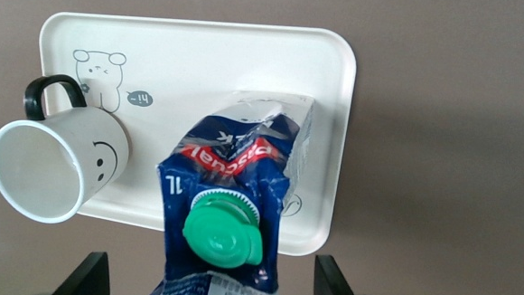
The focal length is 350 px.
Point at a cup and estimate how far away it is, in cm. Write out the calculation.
Position in the image: (51, 161)
Endpoints: (7, 200), (95, 107)
Size in the image = √((95 - 7)² + (200 - 107)²) = 128 px
Real size ≈ 11.3 cm
Distance from the camera = focal length × real size / size in the image = 350 × 11.3 / 128 = 30.9 cm
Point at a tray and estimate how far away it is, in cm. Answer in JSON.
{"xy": [162, 73], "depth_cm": 34.0}
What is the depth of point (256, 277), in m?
0.150
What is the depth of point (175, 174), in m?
0.155
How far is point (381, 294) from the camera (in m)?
0.356
